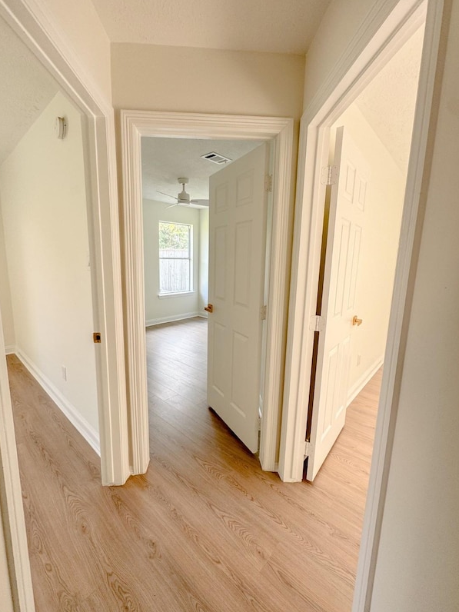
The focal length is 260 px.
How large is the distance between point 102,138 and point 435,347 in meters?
1.56

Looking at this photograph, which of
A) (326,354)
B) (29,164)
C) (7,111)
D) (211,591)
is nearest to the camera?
(211,591)

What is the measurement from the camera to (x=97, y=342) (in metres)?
1.42

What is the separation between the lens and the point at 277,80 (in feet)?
4.41

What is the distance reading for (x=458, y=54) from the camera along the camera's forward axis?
1.64 ft

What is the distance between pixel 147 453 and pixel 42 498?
60 cm

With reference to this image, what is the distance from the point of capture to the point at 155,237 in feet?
17.1

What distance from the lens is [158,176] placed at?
3.49 m

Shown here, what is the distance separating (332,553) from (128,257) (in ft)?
5.99

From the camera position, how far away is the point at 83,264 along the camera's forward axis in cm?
170

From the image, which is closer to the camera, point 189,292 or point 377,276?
point 377,276

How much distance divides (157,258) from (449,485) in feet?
17.5

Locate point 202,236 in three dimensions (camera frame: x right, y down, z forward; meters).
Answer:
(-0.65, -1.68, 6.10)

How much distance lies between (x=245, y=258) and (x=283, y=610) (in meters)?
1.71

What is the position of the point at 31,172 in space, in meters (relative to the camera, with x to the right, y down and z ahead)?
(-1.78, -1.20, 2.23)

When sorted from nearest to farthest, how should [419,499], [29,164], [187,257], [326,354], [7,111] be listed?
[419,499] → [326,354] → [7,111] → [29,164] → [187,257]

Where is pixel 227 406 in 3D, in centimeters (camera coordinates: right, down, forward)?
(-2, 82, 211)

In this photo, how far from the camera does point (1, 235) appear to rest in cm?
316

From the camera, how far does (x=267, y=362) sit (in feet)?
5.27

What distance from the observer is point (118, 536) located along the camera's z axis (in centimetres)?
131

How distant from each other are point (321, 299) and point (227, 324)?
78cm

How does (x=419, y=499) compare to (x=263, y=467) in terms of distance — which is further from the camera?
(x=263, y=467)

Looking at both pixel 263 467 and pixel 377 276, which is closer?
pixel 263 467
